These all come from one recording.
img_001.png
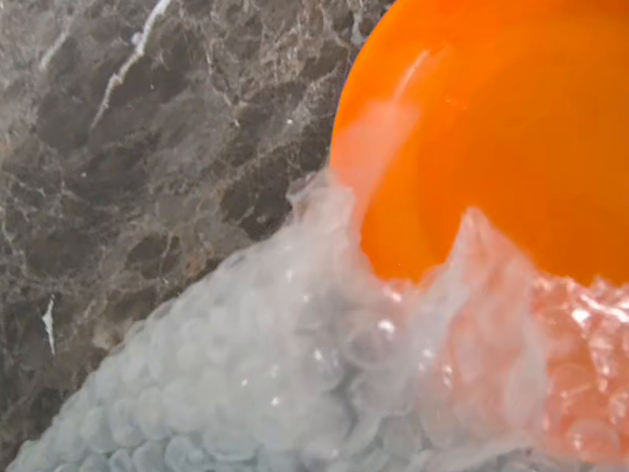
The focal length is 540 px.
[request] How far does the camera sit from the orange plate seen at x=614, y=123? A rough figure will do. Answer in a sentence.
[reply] The orange plate seen at x=614, y=123 sits about 16 cm away.
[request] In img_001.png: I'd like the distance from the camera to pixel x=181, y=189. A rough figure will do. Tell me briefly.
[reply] Maybe 19 cm.
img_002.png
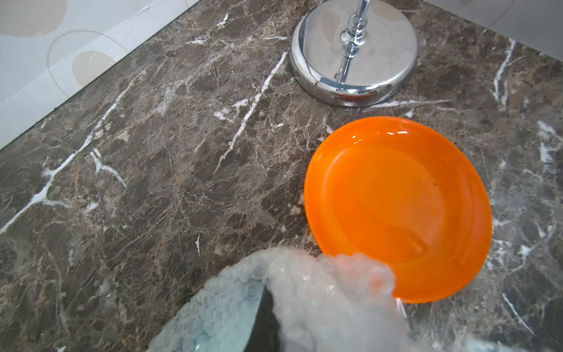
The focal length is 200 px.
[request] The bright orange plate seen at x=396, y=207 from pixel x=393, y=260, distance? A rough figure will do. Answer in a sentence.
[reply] I'd say 4 cm.
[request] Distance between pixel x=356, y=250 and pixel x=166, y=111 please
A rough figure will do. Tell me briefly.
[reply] 25 cm or so.
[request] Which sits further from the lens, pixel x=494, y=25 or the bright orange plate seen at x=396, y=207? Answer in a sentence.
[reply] Pixel x=494, y=25 is the more distant one.
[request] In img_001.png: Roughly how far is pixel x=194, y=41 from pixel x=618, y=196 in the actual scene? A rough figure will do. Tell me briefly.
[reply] Approximately 16 cm.
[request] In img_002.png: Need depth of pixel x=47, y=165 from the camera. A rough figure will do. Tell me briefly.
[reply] Somewhere near 23 cm.
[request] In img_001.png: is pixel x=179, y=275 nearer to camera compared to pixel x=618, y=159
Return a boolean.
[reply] false
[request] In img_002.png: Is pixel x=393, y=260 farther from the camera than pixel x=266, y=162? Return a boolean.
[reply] false
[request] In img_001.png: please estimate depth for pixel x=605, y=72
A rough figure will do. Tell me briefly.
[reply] 16 cm, roughly.
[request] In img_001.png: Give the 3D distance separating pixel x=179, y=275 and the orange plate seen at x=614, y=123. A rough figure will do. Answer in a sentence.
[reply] They're about 15 cm apart.
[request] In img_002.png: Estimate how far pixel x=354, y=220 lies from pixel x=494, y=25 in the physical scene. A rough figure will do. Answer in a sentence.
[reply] They're about 35 cm apart.
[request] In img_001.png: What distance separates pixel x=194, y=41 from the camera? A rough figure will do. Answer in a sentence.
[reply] I'd estimate 21 cm.
